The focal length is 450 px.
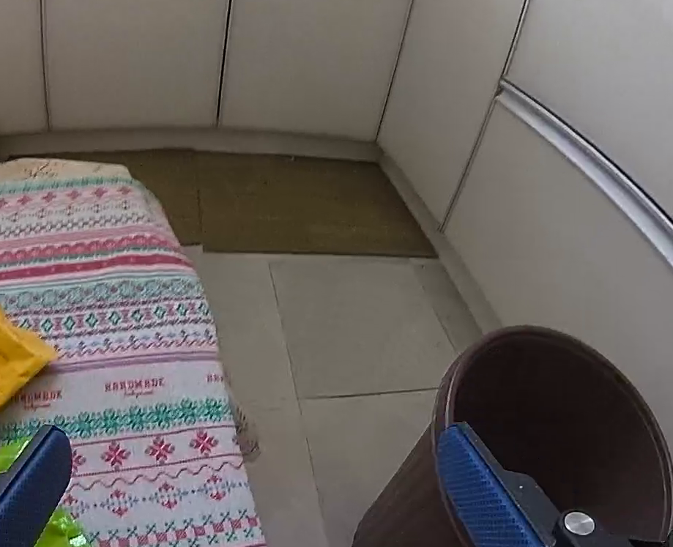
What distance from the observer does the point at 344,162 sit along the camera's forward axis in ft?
3.896

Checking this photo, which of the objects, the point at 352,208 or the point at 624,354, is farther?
the point at 352,208

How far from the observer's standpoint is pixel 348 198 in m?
1.047

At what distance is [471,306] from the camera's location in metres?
0.837

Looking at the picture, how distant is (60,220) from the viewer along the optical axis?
0.389 metres

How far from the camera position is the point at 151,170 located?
954 millimetres

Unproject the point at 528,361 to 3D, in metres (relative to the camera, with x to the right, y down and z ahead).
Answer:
(0.187, 0.080, 0.402)

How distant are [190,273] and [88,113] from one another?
2.456 ft

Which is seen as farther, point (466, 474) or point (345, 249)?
point (345, 249)

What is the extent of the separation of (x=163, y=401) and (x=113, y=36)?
85.2 centimetres

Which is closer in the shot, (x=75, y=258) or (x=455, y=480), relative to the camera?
(x=455, y=480)

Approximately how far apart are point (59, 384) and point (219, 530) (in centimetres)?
14.5

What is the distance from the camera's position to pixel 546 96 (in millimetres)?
583

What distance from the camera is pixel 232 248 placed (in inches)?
32.40

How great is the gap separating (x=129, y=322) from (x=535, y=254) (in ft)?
1.828

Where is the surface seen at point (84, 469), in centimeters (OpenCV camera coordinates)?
(-15.0, 11.9, 22.4)

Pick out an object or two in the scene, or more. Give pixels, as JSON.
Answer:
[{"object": "dark brown bin", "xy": [543, 471]}]

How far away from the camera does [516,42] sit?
0.624 m
